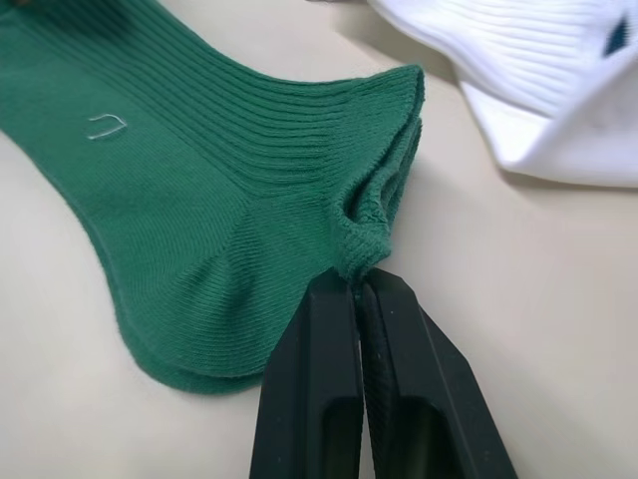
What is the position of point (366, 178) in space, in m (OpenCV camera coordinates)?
(0.012, -0.015, 0.102)

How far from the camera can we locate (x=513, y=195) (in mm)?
131

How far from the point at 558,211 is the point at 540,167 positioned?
0.051 ft

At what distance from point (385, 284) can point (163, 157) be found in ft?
0.315

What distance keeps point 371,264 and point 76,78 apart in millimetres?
148

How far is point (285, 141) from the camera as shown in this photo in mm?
130

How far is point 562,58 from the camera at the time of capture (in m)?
0.135

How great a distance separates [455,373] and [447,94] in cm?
12.1

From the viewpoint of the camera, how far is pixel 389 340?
0.215 feet

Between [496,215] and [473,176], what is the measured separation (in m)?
0.016

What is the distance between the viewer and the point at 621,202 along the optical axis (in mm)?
130

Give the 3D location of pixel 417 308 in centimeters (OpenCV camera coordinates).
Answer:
(1.8, 1.3, 7.2)

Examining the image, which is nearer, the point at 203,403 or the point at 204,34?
the point at 203,403

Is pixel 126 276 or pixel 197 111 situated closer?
pixel 126 276

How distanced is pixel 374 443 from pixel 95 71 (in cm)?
17.0

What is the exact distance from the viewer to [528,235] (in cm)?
12.4

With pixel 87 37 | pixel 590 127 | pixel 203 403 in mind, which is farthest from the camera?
pixel 87 37

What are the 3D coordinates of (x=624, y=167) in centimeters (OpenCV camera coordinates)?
(9.9, -2.3, 12.5)

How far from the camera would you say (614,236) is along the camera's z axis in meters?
0.124

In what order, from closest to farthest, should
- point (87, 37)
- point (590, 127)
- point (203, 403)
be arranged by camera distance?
point (203, 403), point (590, 127), point (87, 37)

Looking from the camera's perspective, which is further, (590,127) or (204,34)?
(204,34)

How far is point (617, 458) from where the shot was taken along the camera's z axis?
9.7 cm

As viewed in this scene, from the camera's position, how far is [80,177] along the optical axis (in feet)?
0.433
